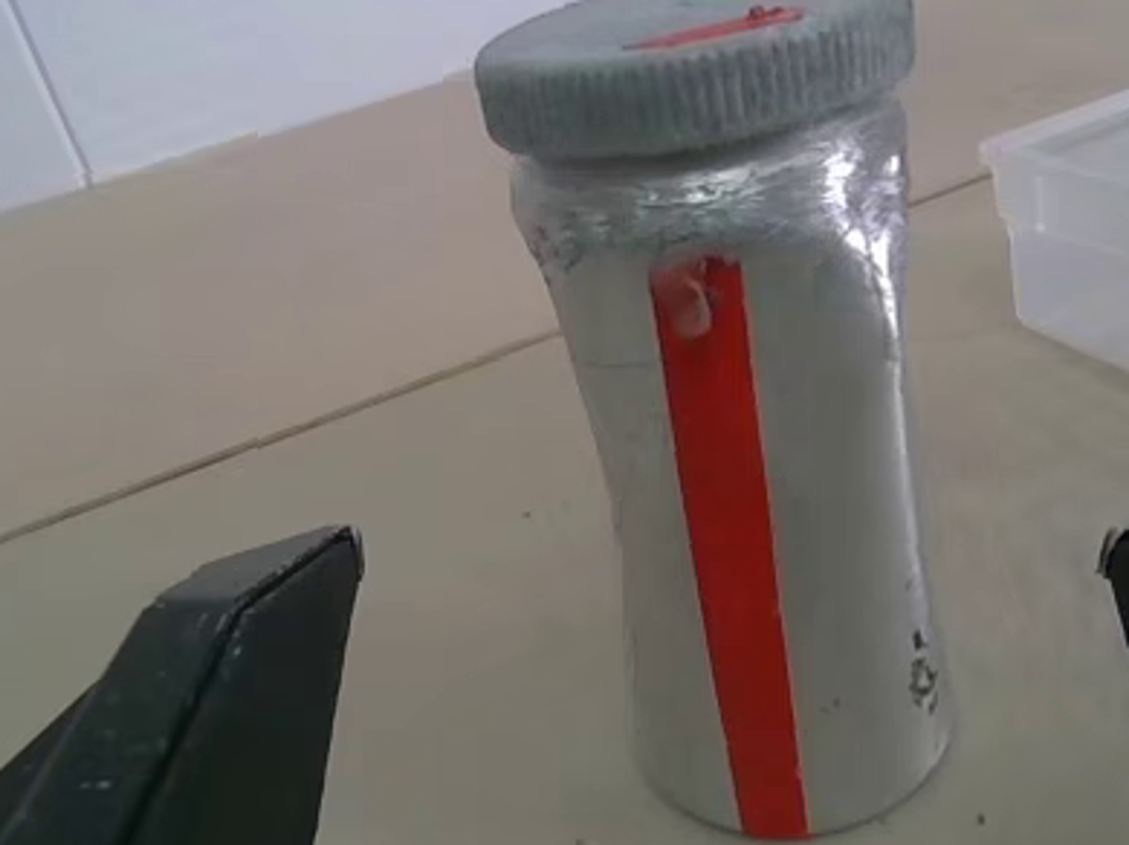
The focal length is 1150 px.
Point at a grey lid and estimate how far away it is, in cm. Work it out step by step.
Position in the image: (728, 56)
Opposite edges: (482, 102), (912, 22)
Span in the image = √((912 − 482)² + (102 − 22)²) = 437 px
Actual span ≈ 4.8 cm
Distance from the camera = focal length × actual span / span in the image = 1150 × 4.8 / 437 = 12.6 cm
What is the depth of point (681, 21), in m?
0.13
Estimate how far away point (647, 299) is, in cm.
12.9
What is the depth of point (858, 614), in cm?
15.1
